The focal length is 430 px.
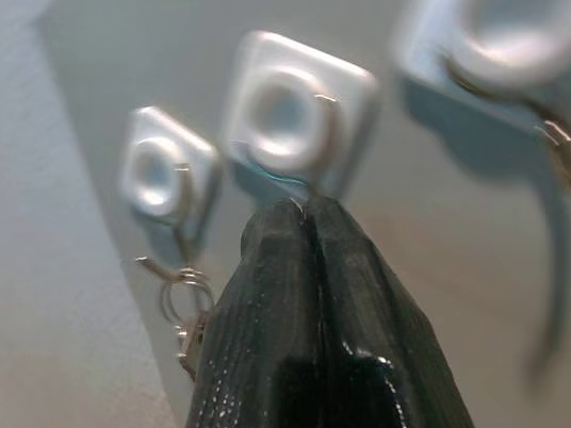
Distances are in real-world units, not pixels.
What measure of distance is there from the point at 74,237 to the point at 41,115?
0.060m

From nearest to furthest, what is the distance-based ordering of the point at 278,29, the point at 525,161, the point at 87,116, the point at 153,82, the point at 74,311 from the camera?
1. the point at 525,161
2. the point at 278,29
3. the point at 153,82
4. the point at 87,116
5. the point at 74,311

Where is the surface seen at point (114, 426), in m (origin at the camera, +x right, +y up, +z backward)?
(-0.090, -0.112, -0.233)

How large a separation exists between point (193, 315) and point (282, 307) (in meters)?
0.113

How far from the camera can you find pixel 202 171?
145mm

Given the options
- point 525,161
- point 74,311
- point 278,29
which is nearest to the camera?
point 525,161

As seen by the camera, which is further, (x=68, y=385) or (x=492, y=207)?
(x=68, y=385)

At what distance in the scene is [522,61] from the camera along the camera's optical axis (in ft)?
0.280

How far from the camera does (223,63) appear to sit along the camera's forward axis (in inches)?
4.99

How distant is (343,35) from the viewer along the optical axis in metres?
0.106

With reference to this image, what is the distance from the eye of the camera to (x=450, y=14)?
3.54 inches

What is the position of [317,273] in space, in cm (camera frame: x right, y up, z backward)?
(0.5, -1.0, -7.4)

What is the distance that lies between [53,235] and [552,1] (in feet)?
0.741

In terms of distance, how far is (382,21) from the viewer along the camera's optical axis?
0.327 feet

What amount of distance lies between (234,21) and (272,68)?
0.021 meters

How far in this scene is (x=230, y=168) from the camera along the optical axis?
138mm

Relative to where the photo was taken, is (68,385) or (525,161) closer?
(525,161)

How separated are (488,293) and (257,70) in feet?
0.264

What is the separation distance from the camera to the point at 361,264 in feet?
0.233

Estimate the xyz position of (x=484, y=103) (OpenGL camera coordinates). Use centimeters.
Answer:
(4.2, 2.4, -9.2)

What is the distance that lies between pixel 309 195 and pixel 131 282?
0.340 feet

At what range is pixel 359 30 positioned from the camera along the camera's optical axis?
0.104 m

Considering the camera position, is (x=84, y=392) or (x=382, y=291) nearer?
(x=382, y=291)
